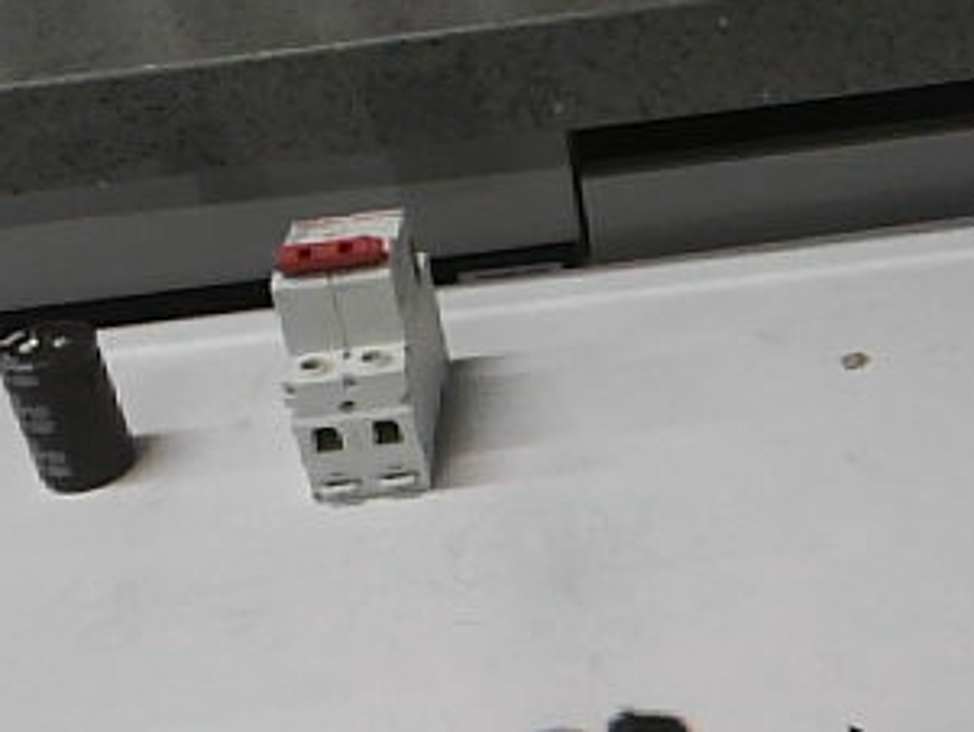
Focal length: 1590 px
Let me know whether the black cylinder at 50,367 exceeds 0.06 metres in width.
No

